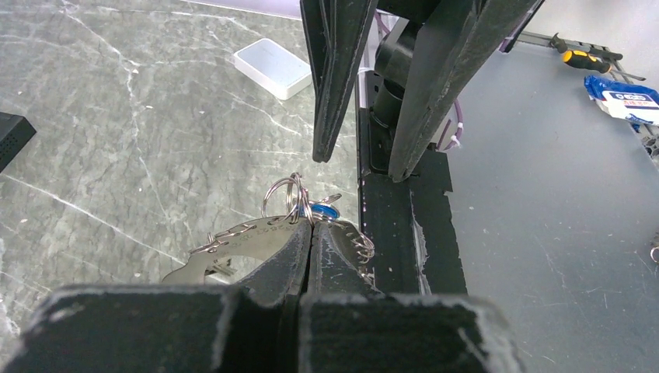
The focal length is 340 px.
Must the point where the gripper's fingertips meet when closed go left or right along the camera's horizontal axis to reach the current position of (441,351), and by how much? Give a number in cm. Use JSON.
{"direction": "right", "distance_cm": 1.6}

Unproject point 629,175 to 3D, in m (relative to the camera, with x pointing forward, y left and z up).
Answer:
(0.525, -0.476, 0.021)

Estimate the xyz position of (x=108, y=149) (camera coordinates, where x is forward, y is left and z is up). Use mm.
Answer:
(395, 262, 46)

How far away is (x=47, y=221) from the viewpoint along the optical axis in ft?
1.11

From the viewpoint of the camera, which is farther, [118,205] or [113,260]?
[118,205]

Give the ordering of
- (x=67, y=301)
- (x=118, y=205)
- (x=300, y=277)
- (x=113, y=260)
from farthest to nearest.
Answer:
(x=118, y=205), (x=113, y=260), (x=300, y=277), (x=67, y=301)

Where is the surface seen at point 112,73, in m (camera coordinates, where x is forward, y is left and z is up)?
(0.460, 0.300, 0.160)

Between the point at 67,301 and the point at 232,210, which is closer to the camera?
the point at 67,301

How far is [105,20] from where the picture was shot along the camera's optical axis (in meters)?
0.52

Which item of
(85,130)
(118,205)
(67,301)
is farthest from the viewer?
(85,130)

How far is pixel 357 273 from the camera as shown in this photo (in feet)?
0.29

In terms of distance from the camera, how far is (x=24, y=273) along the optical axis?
30.9 cm

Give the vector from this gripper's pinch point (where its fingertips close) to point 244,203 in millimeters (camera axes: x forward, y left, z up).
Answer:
(237, 91, 0)

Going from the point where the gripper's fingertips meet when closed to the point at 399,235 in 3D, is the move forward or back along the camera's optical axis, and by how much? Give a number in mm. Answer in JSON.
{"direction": "forward", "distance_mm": 245}

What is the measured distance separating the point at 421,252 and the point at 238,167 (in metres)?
0.24

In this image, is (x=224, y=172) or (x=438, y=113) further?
(x=224, y=172)

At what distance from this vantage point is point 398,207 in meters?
0.42

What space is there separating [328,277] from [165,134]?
0.40 meters

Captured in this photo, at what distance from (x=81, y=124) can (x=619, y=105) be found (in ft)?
2.84

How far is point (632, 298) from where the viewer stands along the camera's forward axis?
0.40m

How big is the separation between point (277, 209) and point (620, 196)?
506mm

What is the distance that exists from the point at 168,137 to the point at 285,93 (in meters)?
0.17

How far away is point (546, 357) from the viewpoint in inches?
13.63

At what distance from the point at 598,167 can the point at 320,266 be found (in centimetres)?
60.9

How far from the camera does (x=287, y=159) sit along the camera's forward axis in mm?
430

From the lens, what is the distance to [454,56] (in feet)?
0.36

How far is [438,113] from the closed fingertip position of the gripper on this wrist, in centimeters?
7.0
